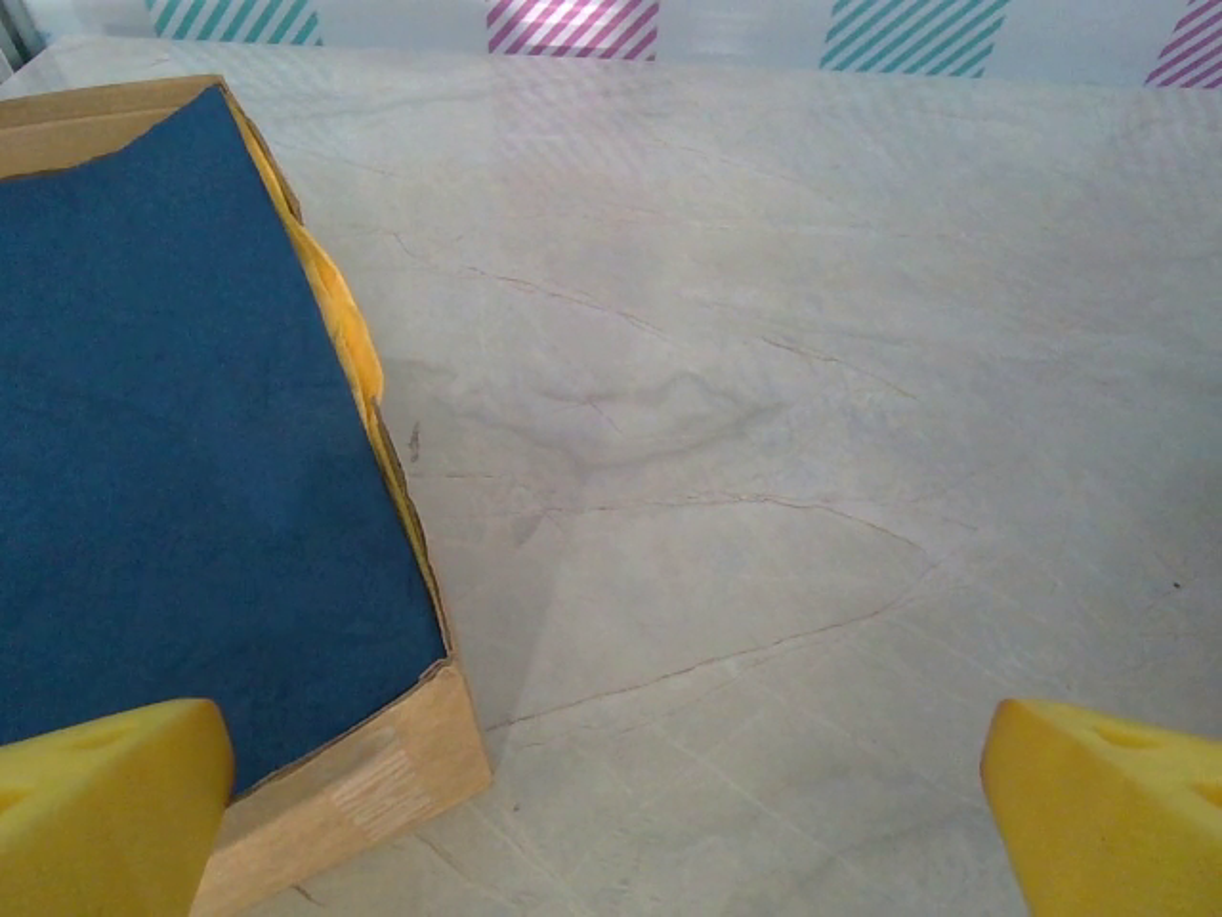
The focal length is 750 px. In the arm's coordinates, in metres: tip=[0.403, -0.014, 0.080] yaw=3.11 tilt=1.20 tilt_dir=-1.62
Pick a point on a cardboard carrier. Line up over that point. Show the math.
Cardboard carrier: pixel (243, 430)
Spot straight below the gripper: (586, 878)
Offset right in the image ≈ -0.071 m
Offset up in the image ≈ 0.068 m
Image right, in the arm's axes = (cos(yaw), sin(yaw)) = (cos(3.11), sin(3.11)) = (-1.000, 0.032)
Image up, in the arm's axes = (-sin(yaw), cos(yaw)) = (-0.032, -1.000)
Move = offset right × image right + offset up × image up = -0.071 × (-1.000, 0.032) + 0.068 × (-0.032, -1.000) = (0.069, -0.070) m
Goal = tip + move = (0.403, -0.014) + (0.069, -0.070) = (0.472, -0.084) m
Distance to move = √(0.069² + (-0.070)²) = 0.098 m
Lined up before moving (within 0.02 m)? 0.098 ≥ 0.02, so no
